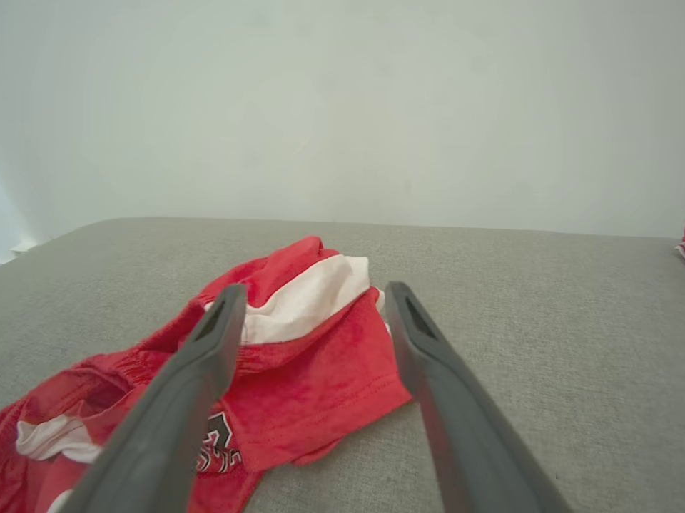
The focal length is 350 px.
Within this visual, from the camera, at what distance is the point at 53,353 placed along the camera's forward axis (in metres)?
0.276

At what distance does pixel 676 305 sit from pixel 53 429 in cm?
42.9

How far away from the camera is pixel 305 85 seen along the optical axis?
601 mm

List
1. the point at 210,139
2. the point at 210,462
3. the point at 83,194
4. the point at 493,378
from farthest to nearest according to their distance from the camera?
the point at 83,194
the point at 210,139
the point at 493,378
the point at 210,462

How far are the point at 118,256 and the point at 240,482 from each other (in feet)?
1.238

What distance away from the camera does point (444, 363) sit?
0.263 feet

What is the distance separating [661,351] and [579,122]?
40.1cm

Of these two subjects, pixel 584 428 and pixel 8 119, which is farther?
pixel 8 119

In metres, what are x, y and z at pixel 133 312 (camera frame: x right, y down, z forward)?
(-0.195, 0.052, 0.314)

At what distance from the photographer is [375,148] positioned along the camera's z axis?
2.000 feet

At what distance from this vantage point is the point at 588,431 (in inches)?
7.12

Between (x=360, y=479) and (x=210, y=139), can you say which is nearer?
(x=360, y=479)

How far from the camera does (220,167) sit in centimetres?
71.4

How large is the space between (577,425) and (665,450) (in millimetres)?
40

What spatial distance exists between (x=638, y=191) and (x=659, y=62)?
0.168 meters

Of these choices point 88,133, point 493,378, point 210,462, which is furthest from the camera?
point 88,133

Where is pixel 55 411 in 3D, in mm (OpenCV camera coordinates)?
(-162, 87, 181)

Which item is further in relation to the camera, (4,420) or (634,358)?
(634,358)

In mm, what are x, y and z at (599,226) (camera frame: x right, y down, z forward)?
(398, -46, 557)

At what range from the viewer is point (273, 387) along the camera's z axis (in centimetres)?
18.5

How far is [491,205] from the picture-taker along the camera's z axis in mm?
593

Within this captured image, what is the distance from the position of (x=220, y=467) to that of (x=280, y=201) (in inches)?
22.95

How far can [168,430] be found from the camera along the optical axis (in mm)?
62
